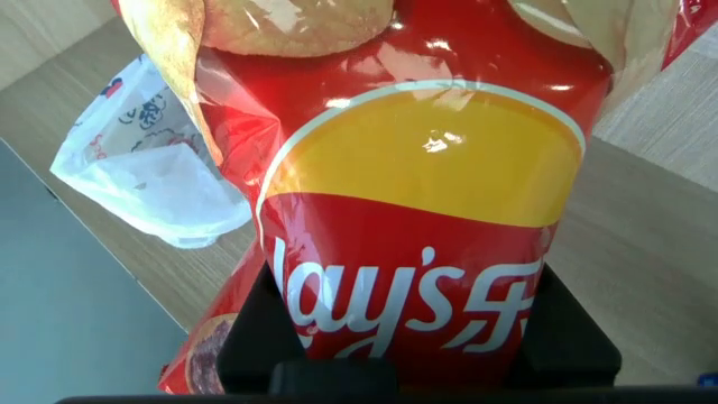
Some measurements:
Relative to the camera, the spot at (698, 71) sits at a depth of 0.343 m.
Of the spot at (145, 93) and the spot at (698, 286), the more distant from the viewpoint is the spot at (145, 93).
Looking through the camera, the spot at (38, 76) is about 0.595 m away.
The distance from the spot at (145, 93) to the spot at (698, 71) is 0.592 m.
From the lens, the spot at (598, 223) is about 0.415 m away.
Seen from the camera, the spot at (647, 189) lies at a depth of 0.432 m.
The image puts the spot at (611, 223) at a depth of 0.414 m.
